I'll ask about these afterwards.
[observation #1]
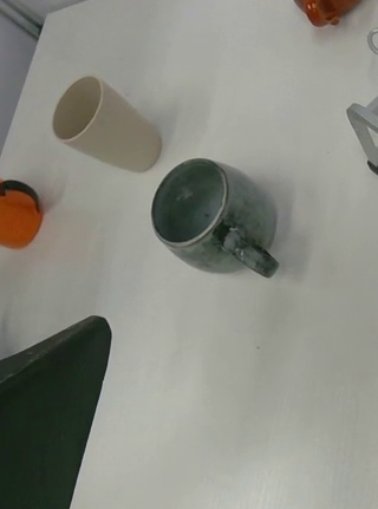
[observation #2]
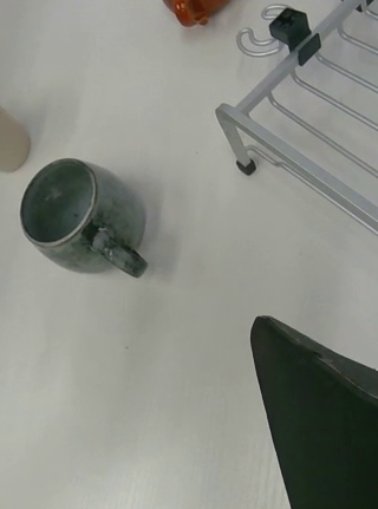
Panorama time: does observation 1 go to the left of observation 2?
yes

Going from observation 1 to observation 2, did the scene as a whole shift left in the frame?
yes

